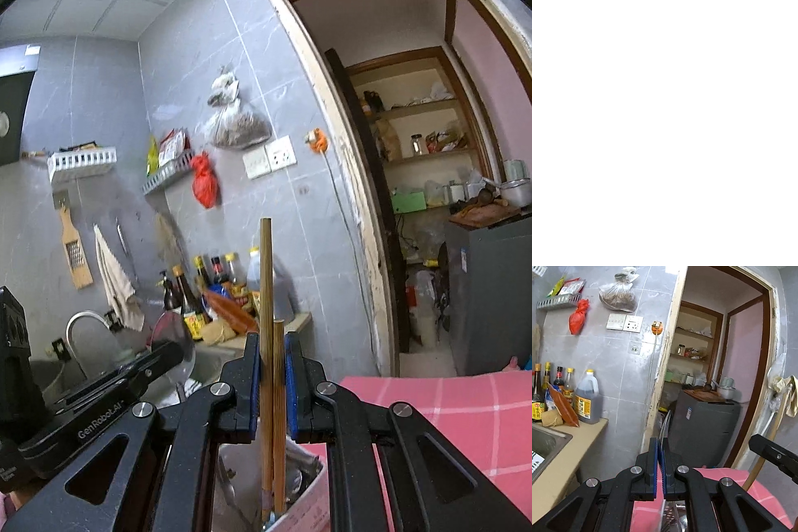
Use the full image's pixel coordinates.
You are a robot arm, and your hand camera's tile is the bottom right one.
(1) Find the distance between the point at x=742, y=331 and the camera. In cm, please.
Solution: Close to 133.7 centimetres.
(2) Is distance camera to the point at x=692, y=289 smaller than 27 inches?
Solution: No
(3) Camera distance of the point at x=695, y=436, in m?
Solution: The point at x=695, y=436 sits about 1.205 metres away.
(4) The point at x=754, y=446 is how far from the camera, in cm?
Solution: Somewhere near 11.9 centimetres.
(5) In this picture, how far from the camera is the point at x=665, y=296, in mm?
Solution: It's 594 millimetres away.
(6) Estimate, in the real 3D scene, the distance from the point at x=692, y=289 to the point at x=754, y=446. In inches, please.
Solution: roughly 89.1 inches
